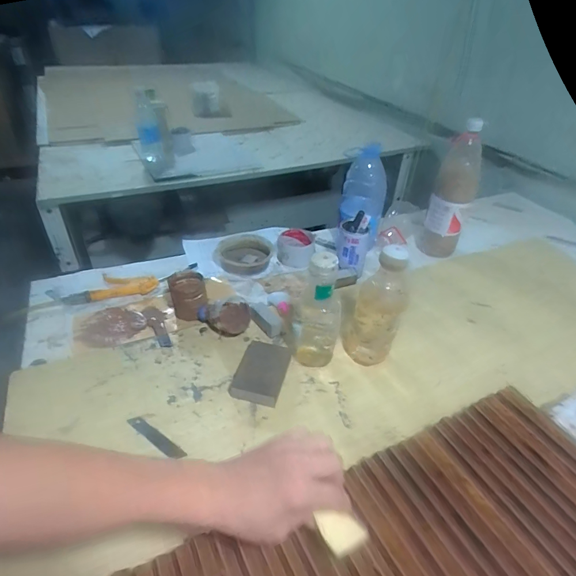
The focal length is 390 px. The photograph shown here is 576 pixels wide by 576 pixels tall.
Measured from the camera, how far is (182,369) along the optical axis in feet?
2.05

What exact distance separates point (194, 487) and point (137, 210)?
3.591ft

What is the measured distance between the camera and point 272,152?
1346 mm

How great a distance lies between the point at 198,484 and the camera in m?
0.33

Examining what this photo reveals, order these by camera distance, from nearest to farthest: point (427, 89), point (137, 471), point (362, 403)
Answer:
point (137, 471)
point (362, 403)
point (427, 89)

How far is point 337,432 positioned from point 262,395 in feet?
0.39

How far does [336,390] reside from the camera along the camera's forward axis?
1.988 ft

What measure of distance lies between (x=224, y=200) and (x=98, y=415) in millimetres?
978

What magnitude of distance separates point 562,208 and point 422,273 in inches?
21.81

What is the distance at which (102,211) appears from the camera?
123.2 cm

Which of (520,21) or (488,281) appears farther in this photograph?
(520,21)

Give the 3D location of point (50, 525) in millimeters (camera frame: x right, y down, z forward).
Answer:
(-182, 183, 299)

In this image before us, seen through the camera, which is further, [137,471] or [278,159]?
[278,159]

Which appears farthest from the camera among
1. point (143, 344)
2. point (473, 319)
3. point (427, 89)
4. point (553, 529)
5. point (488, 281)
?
point (427, 89)

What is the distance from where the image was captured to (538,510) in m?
0.42

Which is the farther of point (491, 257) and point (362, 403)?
point (491, 257)

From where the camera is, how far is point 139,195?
45.73 inches

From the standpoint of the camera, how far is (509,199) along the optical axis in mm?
1159

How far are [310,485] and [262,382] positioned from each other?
0.24 m

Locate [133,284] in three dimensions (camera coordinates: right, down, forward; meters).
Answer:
(-0.309, -0.008, 0.774)

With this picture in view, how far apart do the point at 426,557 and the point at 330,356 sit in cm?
30.6

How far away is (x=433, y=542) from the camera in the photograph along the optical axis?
39.6cm

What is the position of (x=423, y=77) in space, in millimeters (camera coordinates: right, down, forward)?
(482, -748, 1375)
